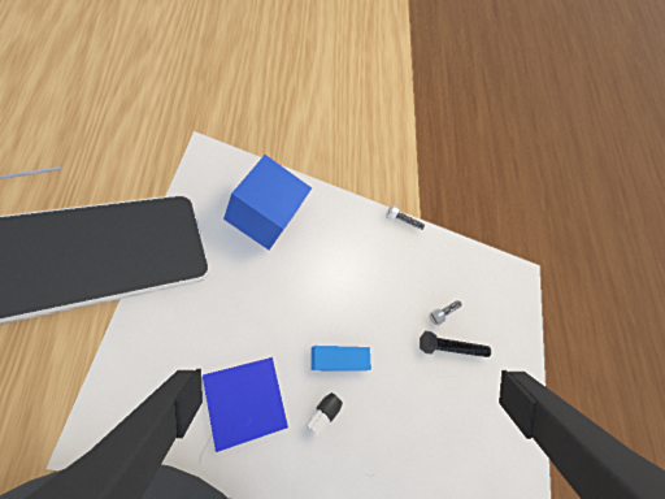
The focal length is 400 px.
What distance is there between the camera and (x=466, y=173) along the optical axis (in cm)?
173.8

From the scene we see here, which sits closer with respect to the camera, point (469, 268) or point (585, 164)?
point (469, 268)

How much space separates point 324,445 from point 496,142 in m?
1.87

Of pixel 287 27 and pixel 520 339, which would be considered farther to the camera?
pixel 287 27

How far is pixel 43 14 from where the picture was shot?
0.36 m

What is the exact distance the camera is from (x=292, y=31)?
471 mm

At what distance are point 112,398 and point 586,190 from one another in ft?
7.49

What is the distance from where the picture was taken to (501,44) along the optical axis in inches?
87.05

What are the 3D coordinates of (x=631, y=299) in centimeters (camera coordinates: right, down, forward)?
(137.1, 22.9, 184.4)

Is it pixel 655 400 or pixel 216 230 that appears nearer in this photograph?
pixel 216 230

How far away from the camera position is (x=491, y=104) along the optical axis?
1.98 meters

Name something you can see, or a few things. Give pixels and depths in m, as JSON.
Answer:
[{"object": "plug", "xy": [325, 413], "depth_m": 0.315}, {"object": "bolt", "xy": [451, 346], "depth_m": 0.379}, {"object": "block", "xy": [340, 358], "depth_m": 0.339}, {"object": "phone", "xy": [98, 255], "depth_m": 0.301}, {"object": "tile", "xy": [244, 403], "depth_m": 0.306}]

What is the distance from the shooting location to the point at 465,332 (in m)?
0.41

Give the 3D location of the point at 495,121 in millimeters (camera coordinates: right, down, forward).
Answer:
(787, -617, 1943)

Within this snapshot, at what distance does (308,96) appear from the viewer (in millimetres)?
444

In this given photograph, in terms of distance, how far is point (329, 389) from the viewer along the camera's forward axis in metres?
0.34

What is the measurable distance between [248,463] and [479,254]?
1.037ft

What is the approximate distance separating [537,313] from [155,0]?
0.53m
